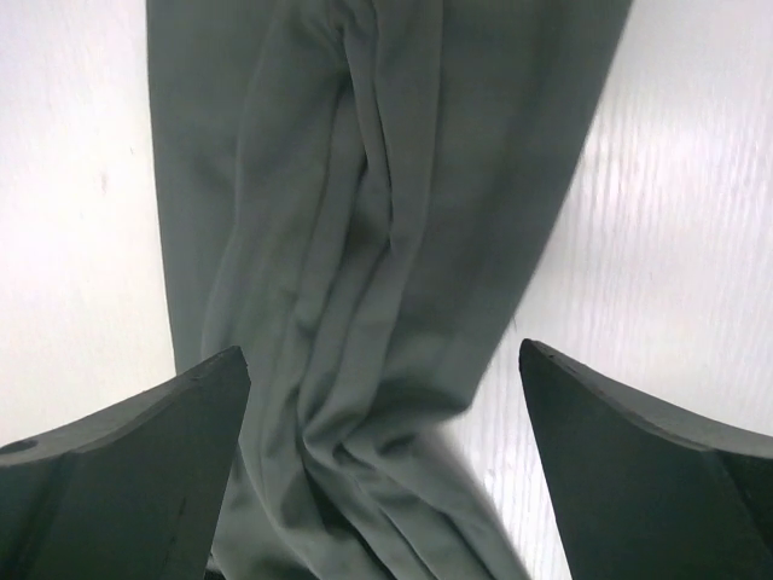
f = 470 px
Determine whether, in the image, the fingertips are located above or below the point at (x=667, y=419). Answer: above
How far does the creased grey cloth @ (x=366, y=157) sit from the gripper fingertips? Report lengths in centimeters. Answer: approx. 9.5 cm
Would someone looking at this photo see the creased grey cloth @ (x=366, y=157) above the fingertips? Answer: yes
